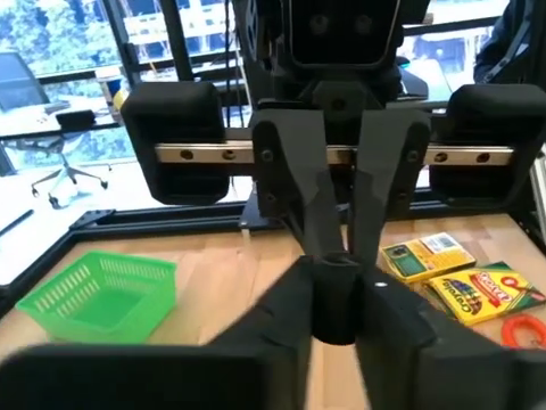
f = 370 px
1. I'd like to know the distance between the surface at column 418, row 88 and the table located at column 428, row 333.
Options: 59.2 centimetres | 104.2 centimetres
104.2 centimetres
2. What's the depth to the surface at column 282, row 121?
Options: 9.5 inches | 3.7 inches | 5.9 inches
5.9 inches
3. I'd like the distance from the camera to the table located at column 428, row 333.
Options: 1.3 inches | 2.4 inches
2.4 inches
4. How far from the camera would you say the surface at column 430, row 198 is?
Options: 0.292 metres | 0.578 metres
0.578 metres
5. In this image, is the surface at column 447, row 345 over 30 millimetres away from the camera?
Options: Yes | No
Yes
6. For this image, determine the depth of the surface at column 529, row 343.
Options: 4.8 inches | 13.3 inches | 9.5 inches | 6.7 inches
13.3 inches
